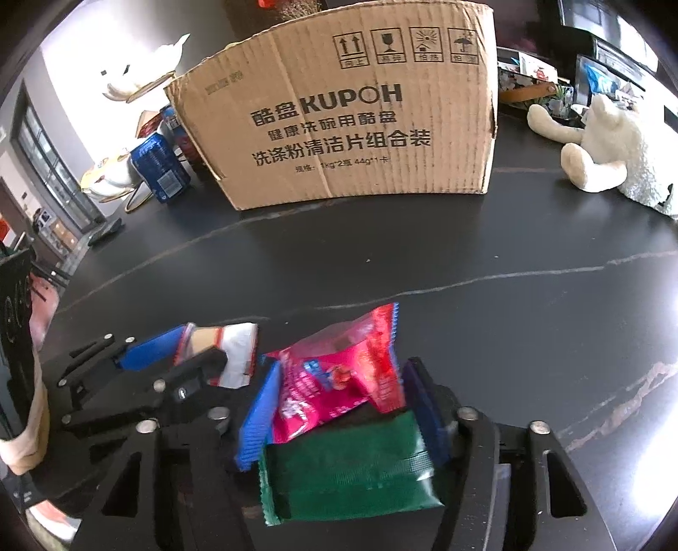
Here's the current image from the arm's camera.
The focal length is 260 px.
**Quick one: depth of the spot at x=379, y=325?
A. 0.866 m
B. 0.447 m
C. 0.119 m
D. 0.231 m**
C.

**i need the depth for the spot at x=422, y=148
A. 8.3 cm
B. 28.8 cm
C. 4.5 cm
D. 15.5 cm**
D.

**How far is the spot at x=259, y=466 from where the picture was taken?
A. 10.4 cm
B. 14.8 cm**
A.

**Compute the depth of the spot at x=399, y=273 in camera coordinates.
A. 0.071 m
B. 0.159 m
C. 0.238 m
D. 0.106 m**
B.

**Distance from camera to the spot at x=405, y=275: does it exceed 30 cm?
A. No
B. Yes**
A.

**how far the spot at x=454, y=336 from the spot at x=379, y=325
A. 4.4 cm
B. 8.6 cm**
A.

